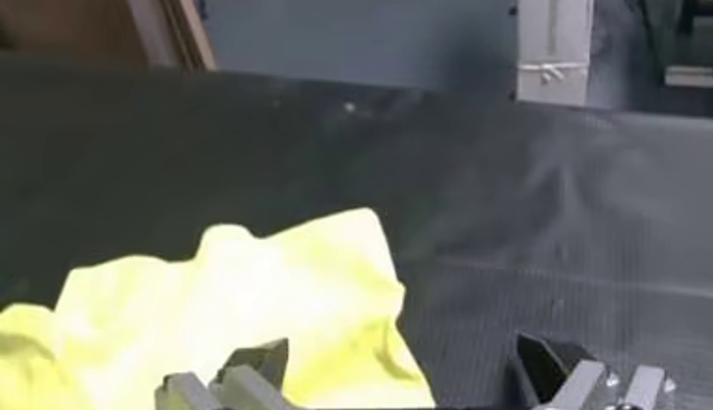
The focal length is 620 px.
How far off is the sleeve cloth at [244, 309] from whoever took this picture, in centimeters?
Answer:
26.6 cm
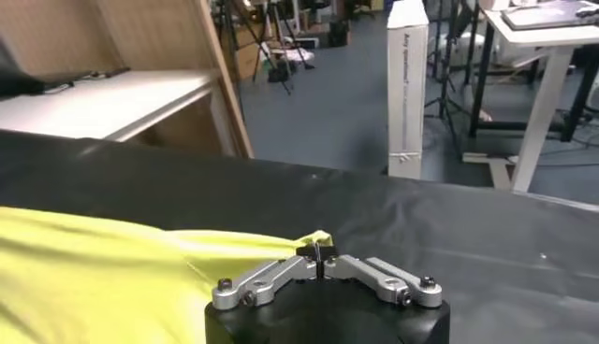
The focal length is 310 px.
How far off is point [109, 23] from whoever took this picture, in centimeters?
Answer:
147.4 cm
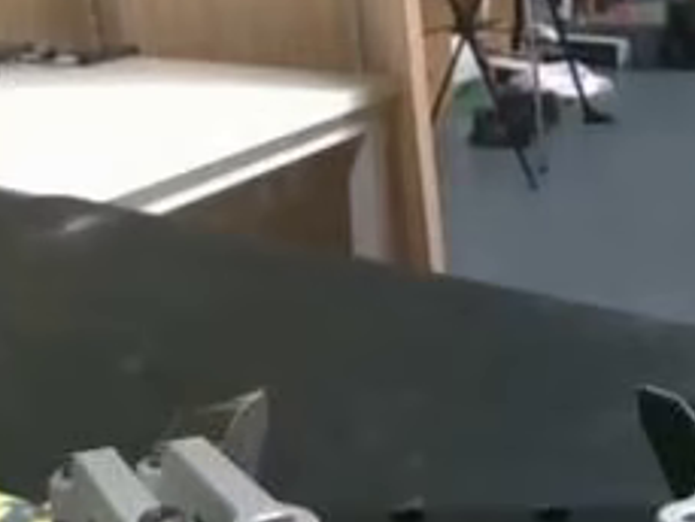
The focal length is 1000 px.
How far off is point [468, 253] from whoever took this picture, in centimeters?
Answer:
296.9 cm
